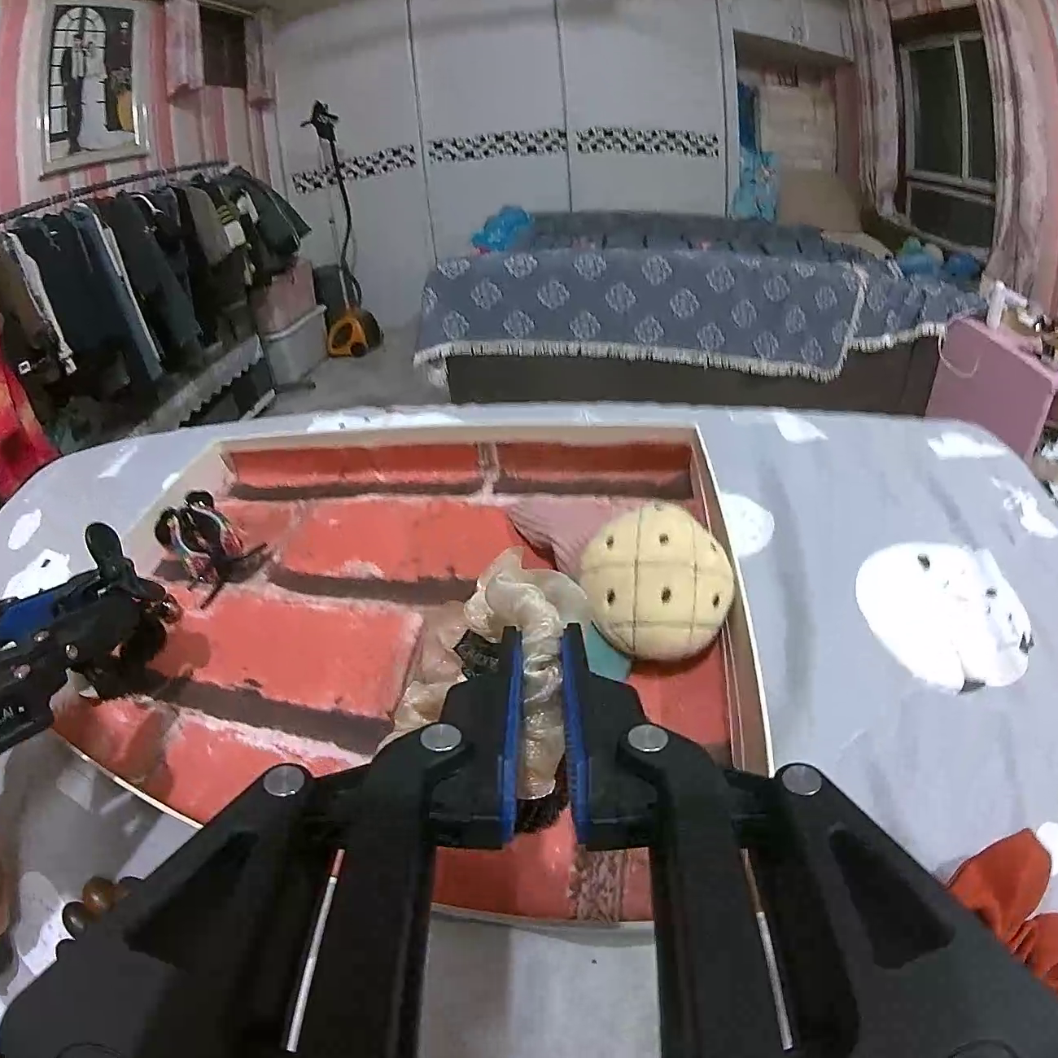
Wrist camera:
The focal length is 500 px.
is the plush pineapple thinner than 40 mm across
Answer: no
